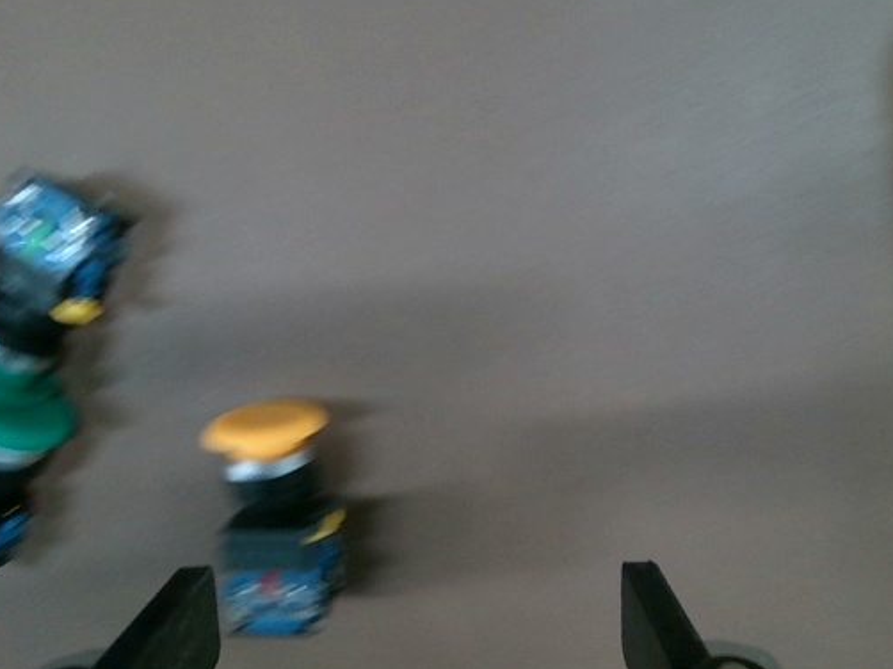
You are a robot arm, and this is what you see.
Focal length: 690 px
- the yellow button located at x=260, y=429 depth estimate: 23.3cm.
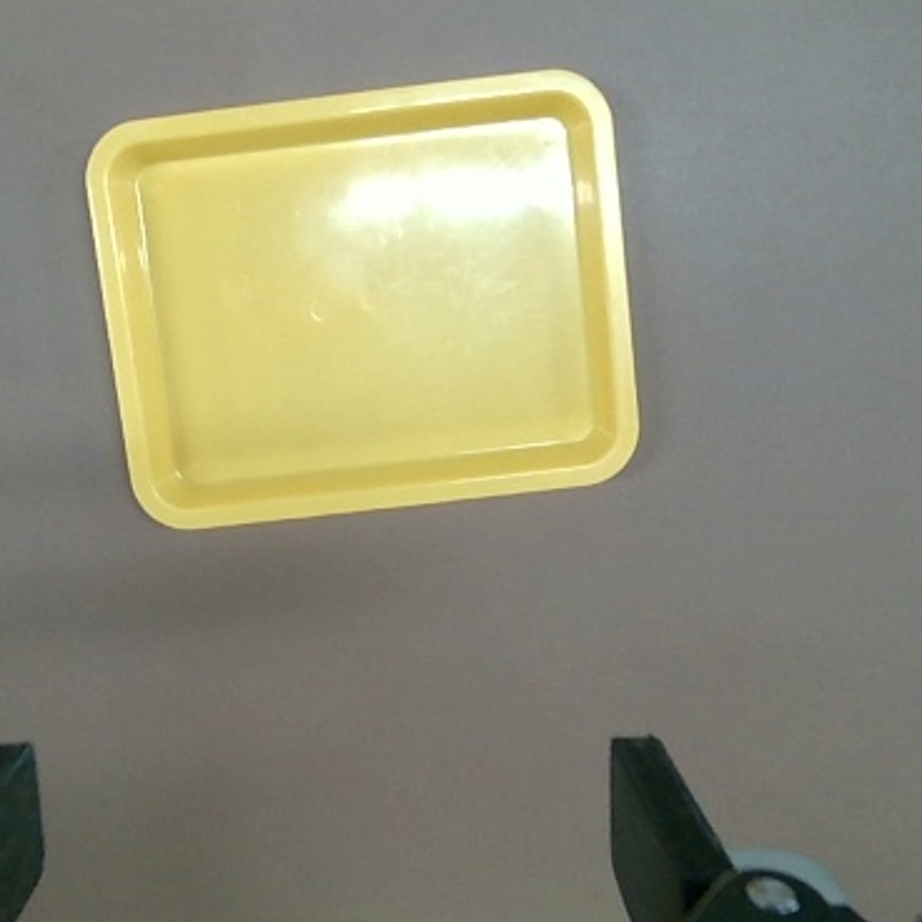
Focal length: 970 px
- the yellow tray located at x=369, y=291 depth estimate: 64.5cm.
